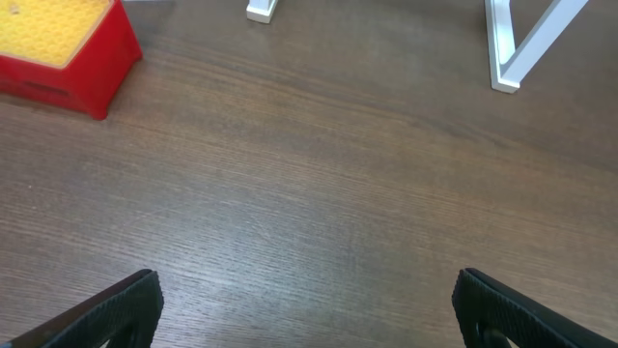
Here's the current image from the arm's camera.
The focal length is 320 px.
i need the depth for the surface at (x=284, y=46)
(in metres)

0.334

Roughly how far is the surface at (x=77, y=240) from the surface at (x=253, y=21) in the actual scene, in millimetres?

266

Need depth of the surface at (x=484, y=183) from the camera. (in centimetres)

30.0

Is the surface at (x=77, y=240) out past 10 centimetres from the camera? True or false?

true

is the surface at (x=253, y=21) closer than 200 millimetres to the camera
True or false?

false

